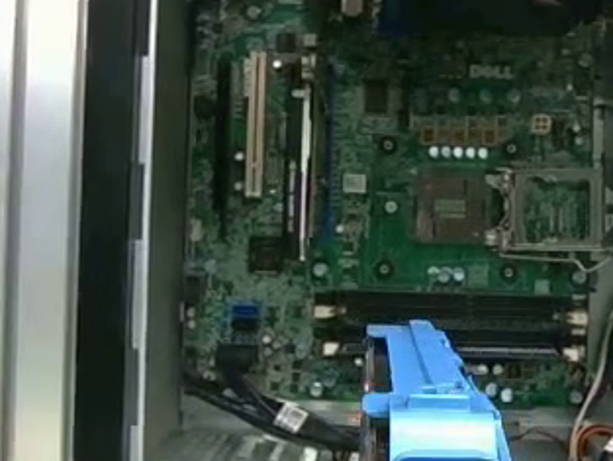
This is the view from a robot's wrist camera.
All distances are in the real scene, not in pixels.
<question>Length of the straight line joining point x=120, y=203 and point x=8, y=159?</question>
<answer>22.2 centimetres</answer>
<question>how far away is point x=484, y=26 from the camera in this shot</question>
<answer>40.2 centimetres</answer>
<question>Point x=580, y=38 vs point x=120, y=203: is the first one farther from the camera? (yes/no)</question>
<answer>Yes</answer>
<question>What's the camera depth reading for point x=118, y=112?</question>
<answer>32.2 centimetres</answer>
<question>Along the viewing direction, how far away is point x=453, y=110?</question>
<answer>46.3 centimetres</answer>
